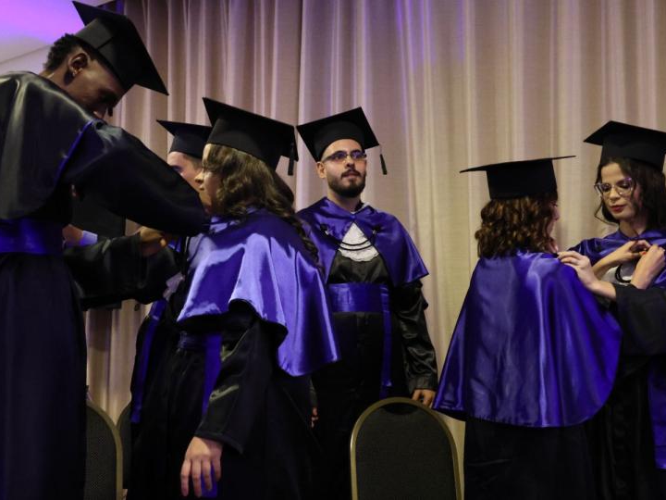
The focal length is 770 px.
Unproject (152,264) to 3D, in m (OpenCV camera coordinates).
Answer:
(-0.66, 0.05, 2.78)

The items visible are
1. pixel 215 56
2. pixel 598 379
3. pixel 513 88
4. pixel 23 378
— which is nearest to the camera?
pixel 23 378

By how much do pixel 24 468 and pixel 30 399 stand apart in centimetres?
17

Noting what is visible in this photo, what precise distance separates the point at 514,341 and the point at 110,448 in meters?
1.76

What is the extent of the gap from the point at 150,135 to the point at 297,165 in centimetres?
145

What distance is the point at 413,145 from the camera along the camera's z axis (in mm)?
4904

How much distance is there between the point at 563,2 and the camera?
14.8 feet

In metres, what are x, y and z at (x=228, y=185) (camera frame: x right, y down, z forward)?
(-0.35, -0.21, 2.54)

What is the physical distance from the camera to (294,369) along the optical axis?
7.41 ft

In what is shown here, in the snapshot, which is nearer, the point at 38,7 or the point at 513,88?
the point at 513,88

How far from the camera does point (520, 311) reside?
3238 millimetres

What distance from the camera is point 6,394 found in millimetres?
1873

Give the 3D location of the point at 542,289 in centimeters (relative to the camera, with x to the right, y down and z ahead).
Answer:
(87, 16, 321)

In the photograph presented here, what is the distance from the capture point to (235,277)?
227cm

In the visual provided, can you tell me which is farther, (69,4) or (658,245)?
(69,4)

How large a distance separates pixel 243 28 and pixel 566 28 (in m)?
2.36

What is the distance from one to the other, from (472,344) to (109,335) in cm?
353

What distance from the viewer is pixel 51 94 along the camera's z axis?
6.53ft

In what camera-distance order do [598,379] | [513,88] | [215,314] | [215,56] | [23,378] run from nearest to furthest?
[23,378]
[215,314]
[598,379]
[513,88]
[215,56]

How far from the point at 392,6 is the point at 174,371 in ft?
11.5

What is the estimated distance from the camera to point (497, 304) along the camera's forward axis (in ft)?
10.9

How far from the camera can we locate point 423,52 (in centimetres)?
496

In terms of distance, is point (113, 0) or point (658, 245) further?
point (113, 0)
